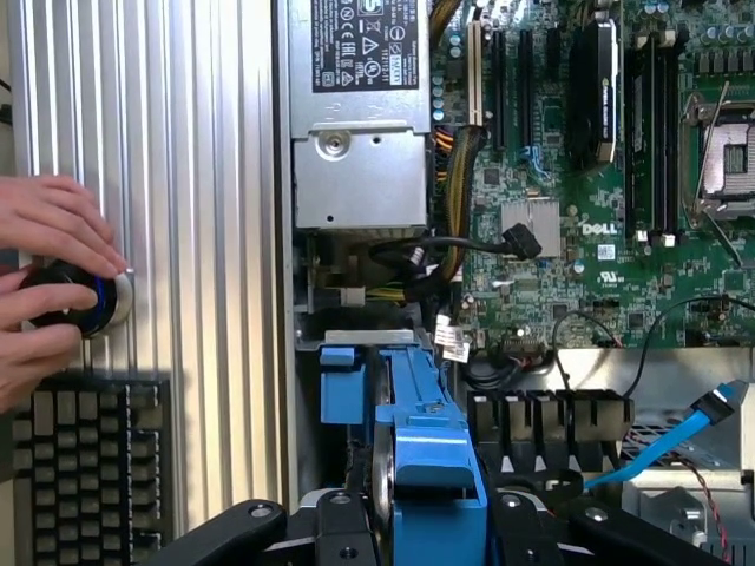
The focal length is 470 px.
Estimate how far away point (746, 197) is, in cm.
35.0
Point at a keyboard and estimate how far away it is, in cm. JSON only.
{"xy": [83, 461], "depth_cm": 37.3}
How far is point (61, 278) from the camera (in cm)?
34.1
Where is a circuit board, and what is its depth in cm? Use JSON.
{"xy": [555, 177], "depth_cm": 36.1}
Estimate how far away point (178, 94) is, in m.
0.400
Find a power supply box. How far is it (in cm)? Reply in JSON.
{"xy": [360, 142], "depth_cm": 22.2}
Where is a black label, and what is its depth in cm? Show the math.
Location: (367, 40)
Edge pixels: (312, 46), (418, 46)
Apparent size = 418 - 312 = 106 px
Physical size ≈ 5.0 cm
Distance from the camera = focal length * physical size / apparent size = 470 * 5.0 / 106 = 22.2 cm
